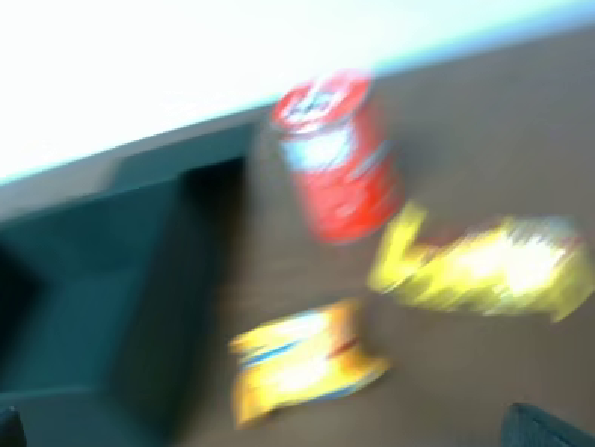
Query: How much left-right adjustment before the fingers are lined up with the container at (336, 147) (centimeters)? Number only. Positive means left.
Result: -5.2
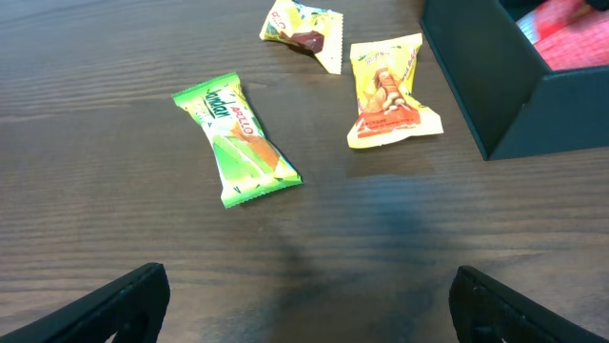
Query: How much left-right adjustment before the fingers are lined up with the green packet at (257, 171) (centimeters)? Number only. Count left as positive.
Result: 3.3
